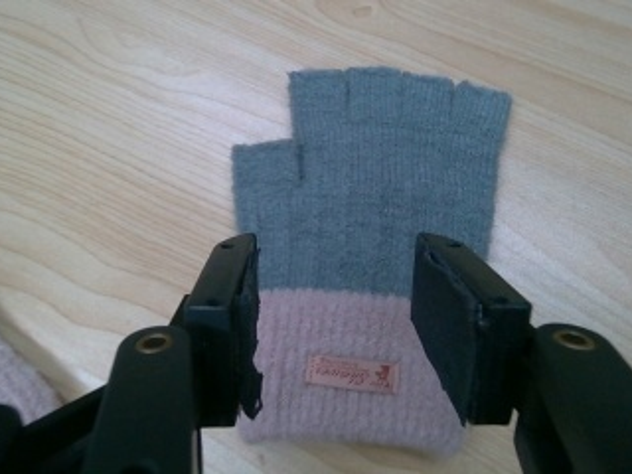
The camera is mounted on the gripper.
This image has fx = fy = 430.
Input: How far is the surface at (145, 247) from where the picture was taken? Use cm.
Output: ~18.2 centimeters
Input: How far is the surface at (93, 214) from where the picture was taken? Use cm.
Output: ~18.8 centimeters
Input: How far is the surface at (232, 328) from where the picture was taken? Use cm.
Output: ~7.3 centimeters
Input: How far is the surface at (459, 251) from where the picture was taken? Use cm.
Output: ~9.3 centimeters
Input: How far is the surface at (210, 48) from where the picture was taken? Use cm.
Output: ~20.8 centimeters
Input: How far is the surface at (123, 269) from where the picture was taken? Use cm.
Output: ~18.0 centimeters
